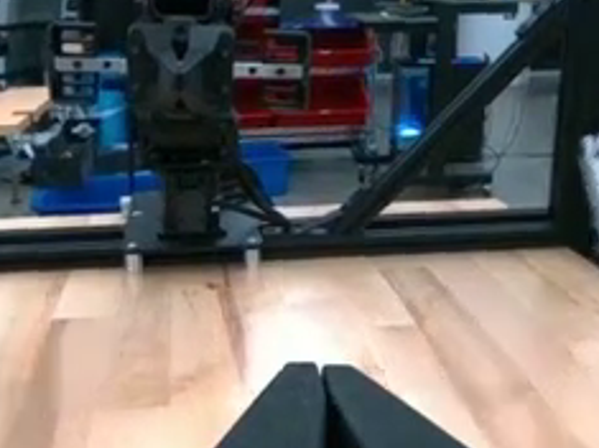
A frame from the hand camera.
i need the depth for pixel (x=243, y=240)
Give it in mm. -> 756 millimeters
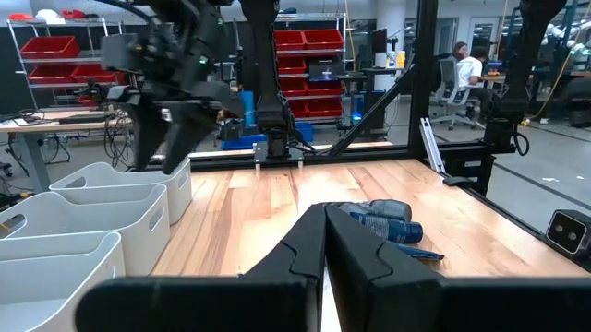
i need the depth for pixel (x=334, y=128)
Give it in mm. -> 3998 millimeters
